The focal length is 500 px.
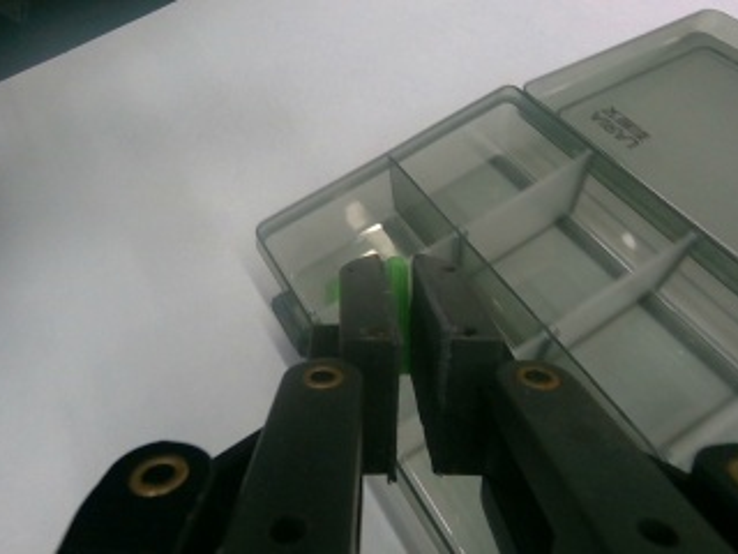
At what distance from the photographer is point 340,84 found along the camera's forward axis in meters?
0.293

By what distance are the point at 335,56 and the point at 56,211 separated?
0.610ft

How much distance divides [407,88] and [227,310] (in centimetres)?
16.0

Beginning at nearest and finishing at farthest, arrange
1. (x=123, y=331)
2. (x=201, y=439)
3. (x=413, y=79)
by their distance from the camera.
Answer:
(x=201, y=439)
(x=123, y=331)
(x=413, y=79)

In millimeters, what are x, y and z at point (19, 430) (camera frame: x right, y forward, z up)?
(-153, 213, -67)

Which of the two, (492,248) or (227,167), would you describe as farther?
(227,167)

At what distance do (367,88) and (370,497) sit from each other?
21.6cm

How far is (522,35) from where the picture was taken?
0.965 feet

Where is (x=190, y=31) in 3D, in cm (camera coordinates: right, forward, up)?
(-12.3, 33.7, 16.8)

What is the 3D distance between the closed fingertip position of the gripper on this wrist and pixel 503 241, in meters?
0.115

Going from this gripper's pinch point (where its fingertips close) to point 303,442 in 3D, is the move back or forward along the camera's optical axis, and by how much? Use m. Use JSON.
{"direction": "back", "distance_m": 0.053}

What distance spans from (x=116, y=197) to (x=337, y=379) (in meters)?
0.249

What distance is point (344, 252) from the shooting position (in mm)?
235

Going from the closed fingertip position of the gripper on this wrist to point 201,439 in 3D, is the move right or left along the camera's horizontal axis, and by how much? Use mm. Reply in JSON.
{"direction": "left", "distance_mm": 73}

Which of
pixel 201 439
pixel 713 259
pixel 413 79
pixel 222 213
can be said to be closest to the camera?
pixel 713 259

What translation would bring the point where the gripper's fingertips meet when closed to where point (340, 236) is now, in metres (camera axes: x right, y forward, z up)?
(-0.018, 0.117, 0.025)

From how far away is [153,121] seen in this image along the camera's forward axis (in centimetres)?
29.8

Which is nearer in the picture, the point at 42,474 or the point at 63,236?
the point at 42,474

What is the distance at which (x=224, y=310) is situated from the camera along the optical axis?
22.9cm

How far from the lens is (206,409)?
0.207 metres

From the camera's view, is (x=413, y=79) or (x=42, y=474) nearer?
(x=42, y=474)

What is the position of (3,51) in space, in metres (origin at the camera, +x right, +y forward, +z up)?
(-0.268, 0.354, 0.165)

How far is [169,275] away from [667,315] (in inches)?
8.68

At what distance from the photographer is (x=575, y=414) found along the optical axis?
0.065 meters

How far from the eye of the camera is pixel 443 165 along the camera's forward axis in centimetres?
23.4

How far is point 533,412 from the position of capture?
0.213 ft

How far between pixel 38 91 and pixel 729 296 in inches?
16.03
